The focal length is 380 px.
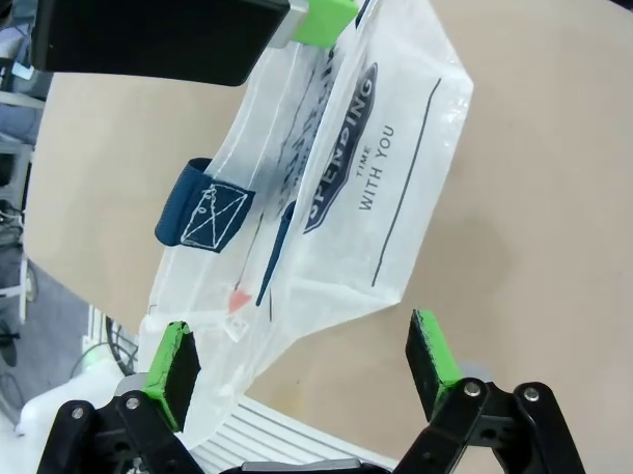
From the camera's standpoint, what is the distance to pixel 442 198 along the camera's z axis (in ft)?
1.201

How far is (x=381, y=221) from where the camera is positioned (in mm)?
386

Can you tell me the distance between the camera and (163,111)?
1.504 feet

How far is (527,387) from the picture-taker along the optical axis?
88 millimetres

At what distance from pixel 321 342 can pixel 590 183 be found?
34.6 cm

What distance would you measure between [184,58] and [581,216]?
38.2 cm

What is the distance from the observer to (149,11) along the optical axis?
102mm

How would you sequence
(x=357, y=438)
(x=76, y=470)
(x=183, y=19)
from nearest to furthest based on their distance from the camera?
(x=76, y=470) < (x=183, y=19) < (x=357, y=438)

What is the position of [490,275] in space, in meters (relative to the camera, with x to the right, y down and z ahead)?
(0.178, 0.039, 0.358)

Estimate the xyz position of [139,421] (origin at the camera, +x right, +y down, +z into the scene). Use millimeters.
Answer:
(-44, 46, 79)

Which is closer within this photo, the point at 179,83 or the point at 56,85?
the point at 179,83

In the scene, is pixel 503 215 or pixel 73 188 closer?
pixel 503 215

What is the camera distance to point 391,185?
38.0 centimetres

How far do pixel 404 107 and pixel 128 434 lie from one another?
37.1 cm

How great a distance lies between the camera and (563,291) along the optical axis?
1.100 feet

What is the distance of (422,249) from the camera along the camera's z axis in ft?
1.236

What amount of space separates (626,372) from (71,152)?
0.851 metres

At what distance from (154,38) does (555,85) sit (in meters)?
0.380

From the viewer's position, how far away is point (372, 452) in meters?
0.422

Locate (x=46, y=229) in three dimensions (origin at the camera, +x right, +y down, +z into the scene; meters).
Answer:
(-0.481, -0.014, 0.552)

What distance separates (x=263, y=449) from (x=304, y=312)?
30.9 cm

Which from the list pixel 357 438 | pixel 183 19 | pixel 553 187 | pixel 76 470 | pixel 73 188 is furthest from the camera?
pixel 73 188

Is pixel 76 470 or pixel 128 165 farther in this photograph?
pixel 128 165
